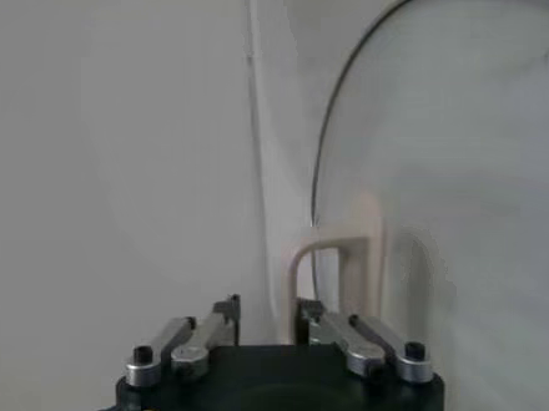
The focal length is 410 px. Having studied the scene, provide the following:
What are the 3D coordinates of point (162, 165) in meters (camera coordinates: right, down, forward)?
(-0.146, -0.053, 0.526)

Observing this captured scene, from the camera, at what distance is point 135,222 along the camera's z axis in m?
0.533

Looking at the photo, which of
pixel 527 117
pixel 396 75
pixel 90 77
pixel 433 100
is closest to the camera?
pixel 527 117

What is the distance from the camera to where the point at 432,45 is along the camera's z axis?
0.611 ft

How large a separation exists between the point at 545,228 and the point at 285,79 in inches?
11.92

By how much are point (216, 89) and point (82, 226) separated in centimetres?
24.8

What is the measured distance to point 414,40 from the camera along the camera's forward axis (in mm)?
197

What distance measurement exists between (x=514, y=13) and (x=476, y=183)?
0.063 meters

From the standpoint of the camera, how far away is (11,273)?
19.93 inches

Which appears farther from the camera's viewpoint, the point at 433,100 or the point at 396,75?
the point at 396,75

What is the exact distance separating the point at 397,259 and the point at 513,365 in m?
0.100

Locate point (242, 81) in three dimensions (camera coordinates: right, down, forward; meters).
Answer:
(-0.042, -0.160, 0.530)

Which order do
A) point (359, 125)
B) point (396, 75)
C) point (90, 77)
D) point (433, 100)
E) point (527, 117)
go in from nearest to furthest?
point (527, 117) → point (433, 100) → point (396, 75) → point (359, 125) → point (90, 77)

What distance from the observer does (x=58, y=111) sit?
47.9cm

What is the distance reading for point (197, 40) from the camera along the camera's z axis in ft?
1.653

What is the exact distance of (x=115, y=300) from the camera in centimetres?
55.0

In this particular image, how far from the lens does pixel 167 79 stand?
0.504m

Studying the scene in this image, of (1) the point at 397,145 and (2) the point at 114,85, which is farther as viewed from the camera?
(2) the point at 114,85

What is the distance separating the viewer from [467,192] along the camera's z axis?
177mm

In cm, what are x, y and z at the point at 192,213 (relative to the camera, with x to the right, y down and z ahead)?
(-11.2, 1.1, 55.1)

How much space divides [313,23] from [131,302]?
43.1cm

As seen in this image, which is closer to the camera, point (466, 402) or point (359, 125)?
point (466, 402)

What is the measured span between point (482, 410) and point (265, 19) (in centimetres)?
40.0
